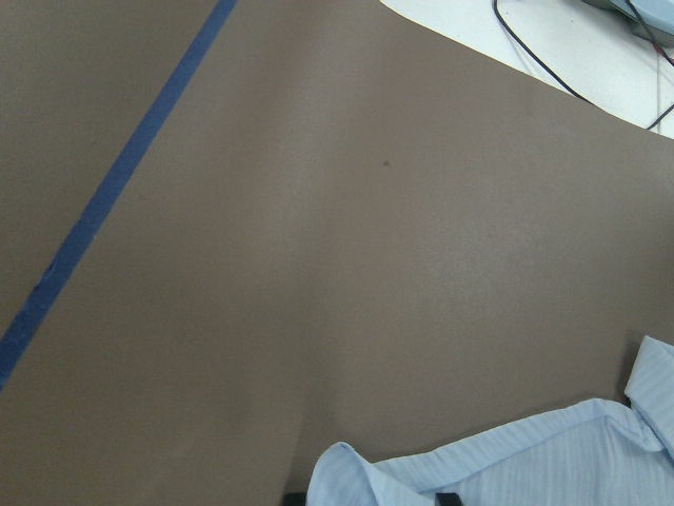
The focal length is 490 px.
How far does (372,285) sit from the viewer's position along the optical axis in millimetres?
245

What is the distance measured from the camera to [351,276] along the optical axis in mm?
244

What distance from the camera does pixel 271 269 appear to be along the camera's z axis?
0.234m

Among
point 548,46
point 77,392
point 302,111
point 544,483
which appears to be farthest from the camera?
point 548,46

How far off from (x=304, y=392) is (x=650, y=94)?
1.778ft

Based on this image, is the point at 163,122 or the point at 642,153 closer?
the point at 163,122

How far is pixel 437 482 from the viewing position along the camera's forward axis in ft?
0.709

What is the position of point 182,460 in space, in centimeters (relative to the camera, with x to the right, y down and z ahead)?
(-6.1, 8.1, 19.4)

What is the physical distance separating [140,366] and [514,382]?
0.176 meters

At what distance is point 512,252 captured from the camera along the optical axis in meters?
0.275

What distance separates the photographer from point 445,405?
0.759 feet

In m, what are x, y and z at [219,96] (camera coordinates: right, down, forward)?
(-0.063, -0.086, 0.264)

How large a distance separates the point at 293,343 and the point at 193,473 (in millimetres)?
66

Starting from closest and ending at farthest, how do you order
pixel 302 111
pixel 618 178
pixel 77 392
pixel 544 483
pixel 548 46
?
pixel 77 392, pixel 544 483, pixel 302 111, pixel 618 178, pixel 548 46

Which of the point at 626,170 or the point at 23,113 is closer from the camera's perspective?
the point at 23,113

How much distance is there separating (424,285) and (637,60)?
0.489m

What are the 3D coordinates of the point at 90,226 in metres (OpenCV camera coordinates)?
(-0.111, -0.013, 0.219)

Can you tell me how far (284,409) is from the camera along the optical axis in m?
0.211

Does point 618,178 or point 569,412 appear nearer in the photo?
point 569,412

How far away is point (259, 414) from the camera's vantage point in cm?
20.8

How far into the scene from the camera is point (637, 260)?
0.975 feet

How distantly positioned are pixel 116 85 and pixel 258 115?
73 mm

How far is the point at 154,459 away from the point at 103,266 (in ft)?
0.276
